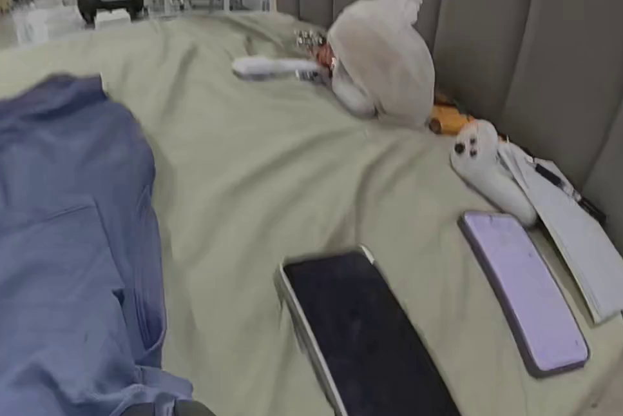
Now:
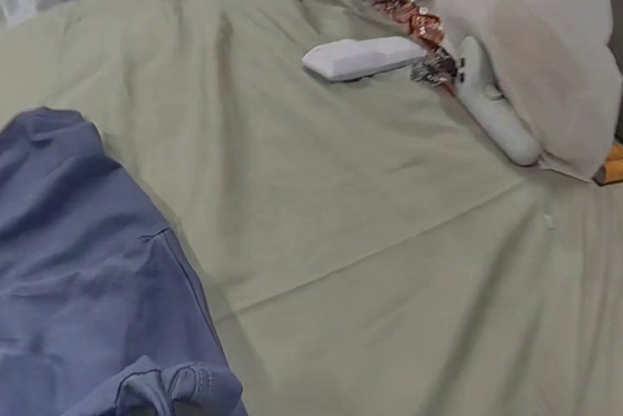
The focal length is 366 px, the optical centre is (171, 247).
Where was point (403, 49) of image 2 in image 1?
[302, 65]
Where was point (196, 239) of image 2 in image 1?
[145, 124]
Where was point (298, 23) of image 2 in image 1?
[240, 51]
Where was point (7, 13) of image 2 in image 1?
[21, 42]
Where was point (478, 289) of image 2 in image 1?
[298, 148]
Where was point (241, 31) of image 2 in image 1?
[201, 53]
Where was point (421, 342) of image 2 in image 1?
[254, 159]
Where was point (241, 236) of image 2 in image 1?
[168, 124]
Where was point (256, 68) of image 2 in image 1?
[202, 70]
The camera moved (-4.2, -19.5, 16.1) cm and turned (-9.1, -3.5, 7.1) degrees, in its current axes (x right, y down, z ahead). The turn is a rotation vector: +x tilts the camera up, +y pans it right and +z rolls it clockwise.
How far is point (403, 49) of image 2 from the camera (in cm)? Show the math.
Same point in image 1: (302, 65)
Lens distortion: too large to triangulate
Depth by eye ≈ 29.1 cm
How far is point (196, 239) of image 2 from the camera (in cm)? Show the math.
Same point in image 1: (145, 124)
Lens distortion: small
Without the rotation = (145, 124) rotated by (9.1, 3.5, -7.1) degrees = (147, 59)
Disparity in y = 59 - 239 = -180 px
Pixels from centre = 59 - 247 = -188 px
Depth = (focal length · move down - pixels from centre · move ahead) / disparity = (366 · (-19.5) - (-188) · 16.1) / (-180) = (-7137 - (-3026.8)) / (-180) = -4110.2 / (-180) = 22.8 cm
